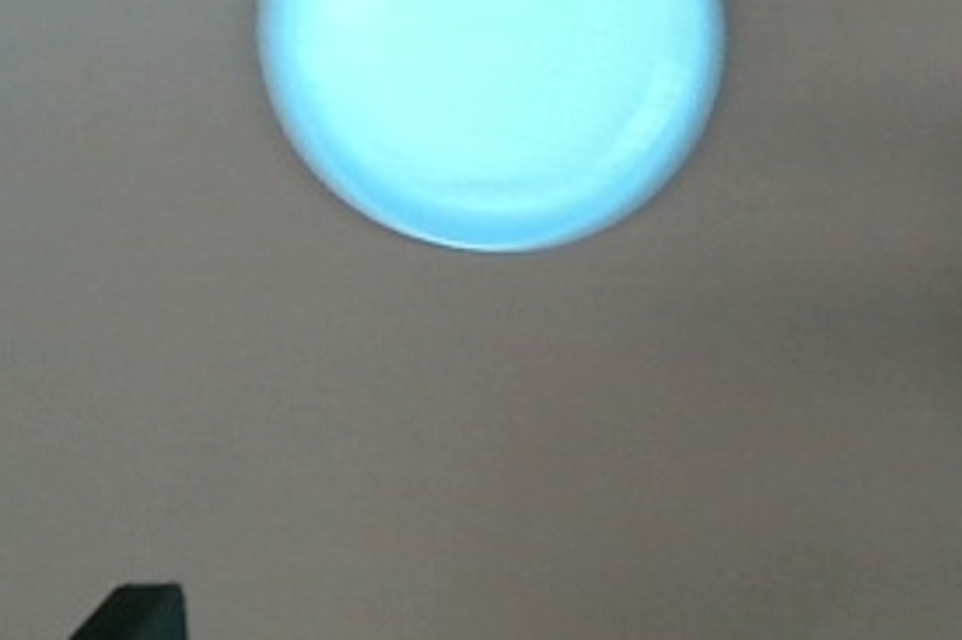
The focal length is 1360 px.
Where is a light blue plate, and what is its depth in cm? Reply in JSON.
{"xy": [487, 8], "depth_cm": 58.5}
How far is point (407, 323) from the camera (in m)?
0.603
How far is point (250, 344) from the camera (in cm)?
59.8
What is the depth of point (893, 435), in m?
0.628
